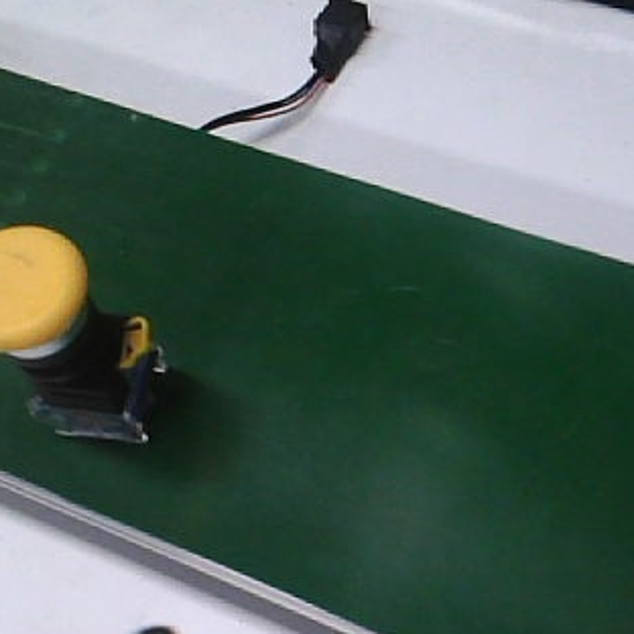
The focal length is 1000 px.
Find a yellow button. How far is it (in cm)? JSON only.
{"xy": [17, 289], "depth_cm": 25.7}
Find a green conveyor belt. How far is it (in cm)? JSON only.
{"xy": [490, 441], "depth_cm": 31.6}
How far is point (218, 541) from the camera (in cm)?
31.1
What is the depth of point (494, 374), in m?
0.325
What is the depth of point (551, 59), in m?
0.472
